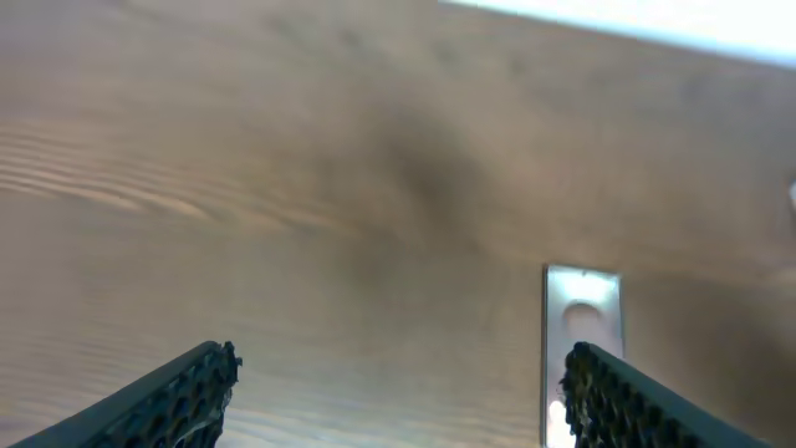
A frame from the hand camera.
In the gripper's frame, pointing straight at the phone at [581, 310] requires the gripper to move down.
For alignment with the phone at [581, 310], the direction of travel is right.
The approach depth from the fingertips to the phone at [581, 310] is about 254mm.
